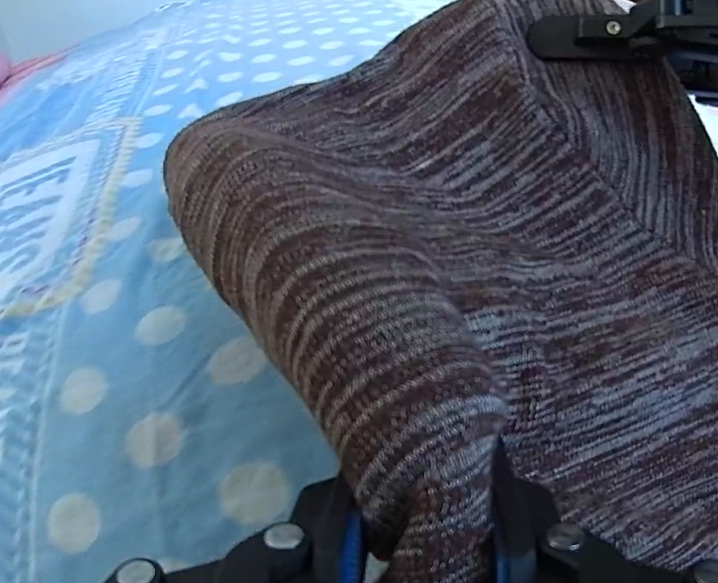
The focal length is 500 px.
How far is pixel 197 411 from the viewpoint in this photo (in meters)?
0.24

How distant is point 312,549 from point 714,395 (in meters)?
0.14

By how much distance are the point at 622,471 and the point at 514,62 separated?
0.15 meters

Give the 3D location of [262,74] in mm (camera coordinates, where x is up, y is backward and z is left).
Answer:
(272, -576, 128)

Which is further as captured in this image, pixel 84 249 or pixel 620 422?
pixel 84 249

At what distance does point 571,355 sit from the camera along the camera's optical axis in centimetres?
14.6

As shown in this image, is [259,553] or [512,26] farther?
[512,26]

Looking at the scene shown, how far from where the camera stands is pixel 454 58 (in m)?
0.18

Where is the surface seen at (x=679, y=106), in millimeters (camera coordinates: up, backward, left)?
(70, -143, -113)

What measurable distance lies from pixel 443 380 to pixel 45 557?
0.22 m

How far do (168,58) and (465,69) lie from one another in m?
0.70

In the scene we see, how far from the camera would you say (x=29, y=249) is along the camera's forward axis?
1.194 ft

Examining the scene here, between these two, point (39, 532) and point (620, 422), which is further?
point (39, 532)

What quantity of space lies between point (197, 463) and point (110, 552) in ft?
0.21

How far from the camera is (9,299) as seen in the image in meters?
0.32

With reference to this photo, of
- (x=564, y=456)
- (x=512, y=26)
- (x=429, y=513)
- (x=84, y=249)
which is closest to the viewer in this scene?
(x=429, y=513)

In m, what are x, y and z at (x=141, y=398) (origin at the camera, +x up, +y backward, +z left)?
(-0.056, -0.247, 0.120)

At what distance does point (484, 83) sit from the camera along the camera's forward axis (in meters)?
0.17

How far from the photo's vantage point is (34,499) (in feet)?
0.66

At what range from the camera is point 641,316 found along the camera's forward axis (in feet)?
0.50

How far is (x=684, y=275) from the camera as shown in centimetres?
15.3

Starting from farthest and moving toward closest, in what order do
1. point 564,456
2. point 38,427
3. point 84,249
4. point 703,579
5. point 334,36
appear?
point 334,36, point 84,249, point 38,427, point 564,456, point 703,579
